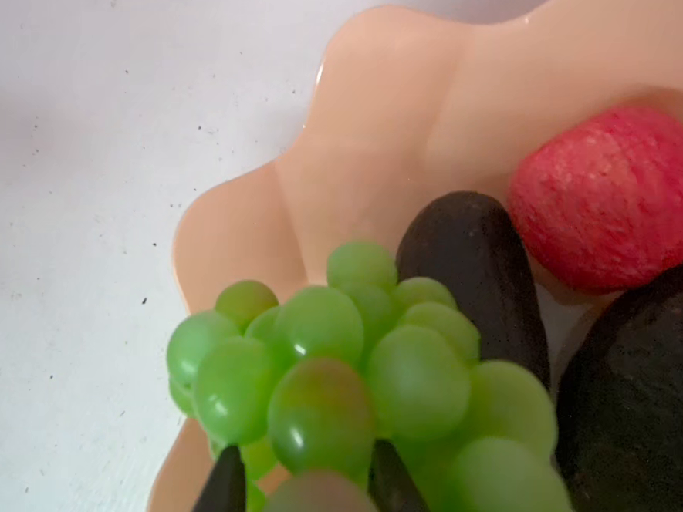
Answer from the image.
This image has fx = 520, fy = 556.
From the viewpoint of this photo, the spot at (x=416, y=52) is 7.2 inches away.
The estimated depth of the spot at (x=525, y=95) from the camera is 7.4 inches.
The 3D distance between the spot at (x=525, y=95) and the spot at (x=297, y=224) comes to 3.8 inches.
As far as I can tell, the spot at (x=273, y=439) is 3.3 inches from the camera.
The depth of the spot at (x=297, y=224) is 8.2 inches.
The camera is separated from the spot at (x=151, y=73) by 11.7 inches.
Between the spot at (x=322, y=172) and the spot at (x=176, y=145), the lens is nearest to the spot at (x=322, y=172).
